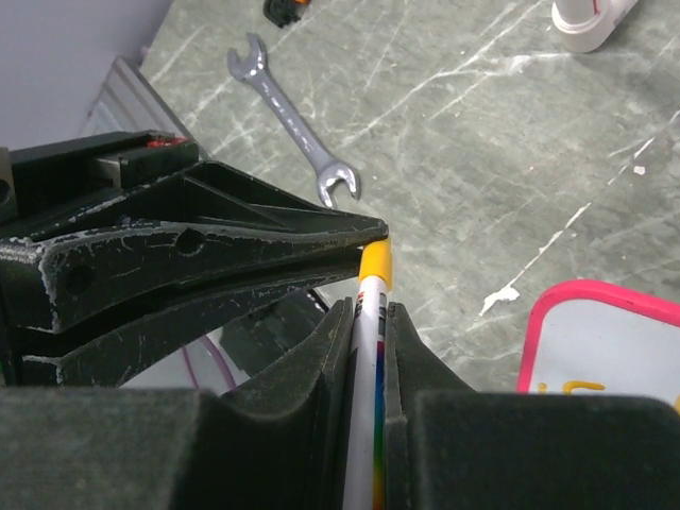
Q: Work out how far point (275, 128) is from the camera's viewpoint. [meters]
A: about 0.474m
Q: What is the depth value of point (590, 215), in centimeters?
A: about 31.2cm
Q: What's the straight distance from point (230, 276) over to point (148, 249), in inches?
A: about 1.3in
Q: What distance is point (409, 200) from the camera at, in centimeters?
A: about 39.2cm
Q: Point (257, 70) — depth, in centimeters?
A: about 47.9cm
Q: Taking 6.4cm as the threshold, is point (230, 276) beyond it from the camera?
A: yes
